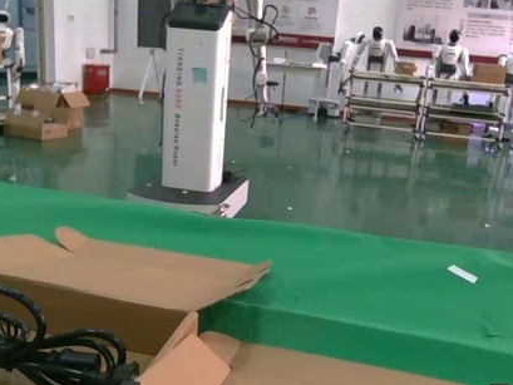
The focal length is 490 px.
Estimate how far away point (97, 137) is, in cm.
495.9
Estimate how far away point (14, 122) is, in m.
4.728
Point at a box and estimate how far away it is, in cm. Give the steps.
Location: (484, 72)
Endpoints: (473, 72), (504, 75)
Size in the image = sqrt((504 - 473)^2 + (75 - 72)^2) = 31 px
Real size ≈ 34.9 cm
Distance = focal length * real size / size in the image = 490 * 34.9 / 31 = 551.6 cm
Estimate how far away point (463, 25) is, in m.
6.137
